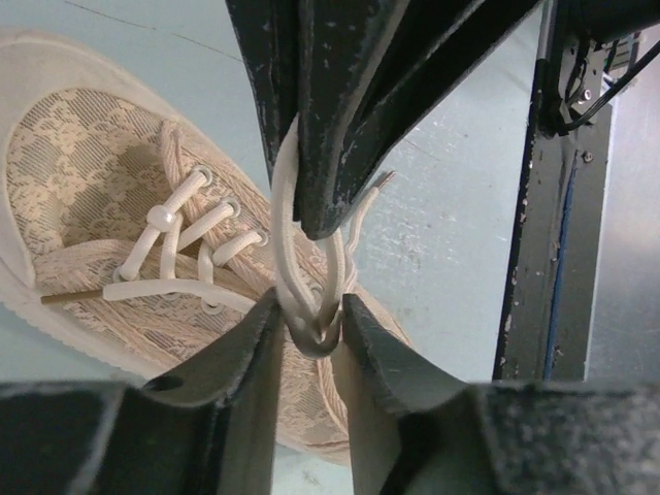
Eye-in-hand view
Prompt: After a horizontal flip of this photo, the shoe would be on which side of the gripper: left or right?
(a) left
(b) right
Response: (b) right

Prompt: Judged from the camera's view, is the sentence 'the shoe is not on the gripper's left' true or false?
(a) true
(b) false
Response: (b) false

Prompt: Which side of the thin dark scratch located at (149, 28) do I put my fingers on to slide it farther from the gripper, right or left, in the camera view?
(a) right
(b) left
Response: (a) right

